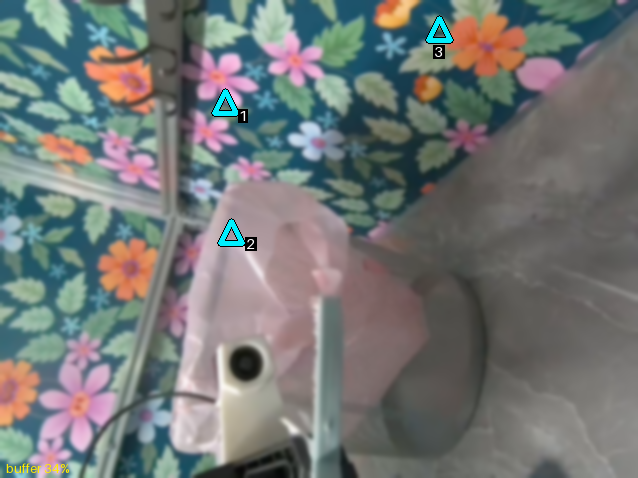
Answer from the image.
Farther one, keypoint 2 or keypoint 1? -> Keypoint 1
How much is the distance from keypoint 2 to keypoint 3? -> ~29.1 cm
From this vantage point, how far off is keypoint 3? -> ~46.2 cm
